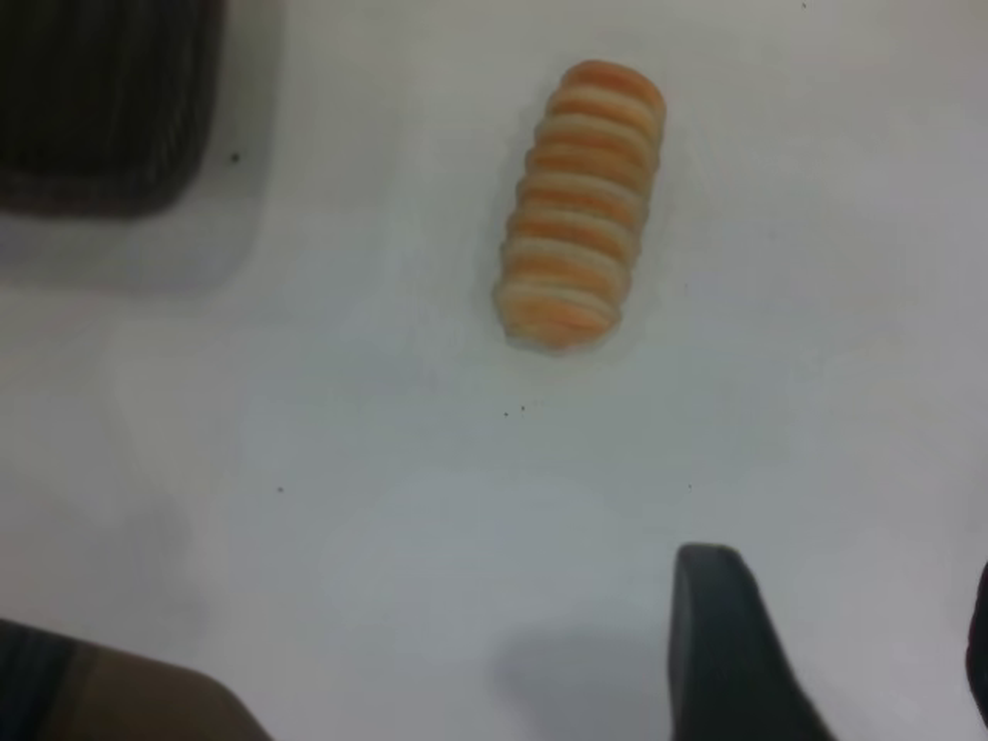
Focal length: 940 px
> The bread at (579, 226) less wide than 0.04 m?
Nope
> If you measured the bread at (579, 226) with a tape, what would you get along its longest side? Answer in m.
Approximately 0.142 m
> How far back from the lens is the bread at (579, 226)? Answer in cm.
Approximately 42.9 cm
